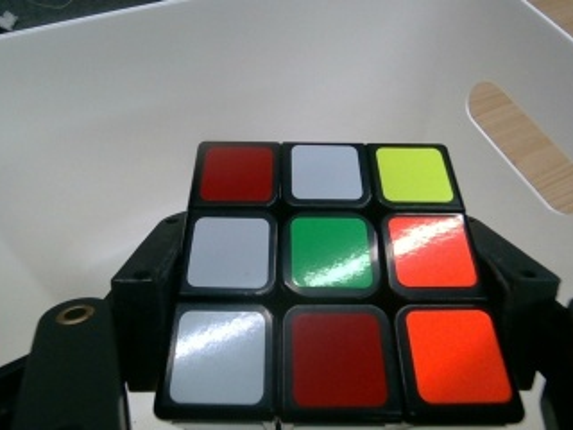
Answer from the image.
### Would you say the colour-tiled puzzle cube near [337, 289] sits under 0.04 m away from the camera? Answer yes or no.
No.

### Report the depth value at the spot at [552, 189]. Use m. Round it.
0.32 m.

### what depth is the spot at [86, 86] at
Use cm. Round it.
16 cm.

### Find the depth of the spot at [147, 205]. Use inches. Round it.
9 in.

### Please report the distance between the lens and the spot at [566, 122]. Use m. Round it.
0.18 m.

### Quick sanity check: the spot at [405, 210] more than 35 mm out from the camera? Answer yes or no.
Yes.

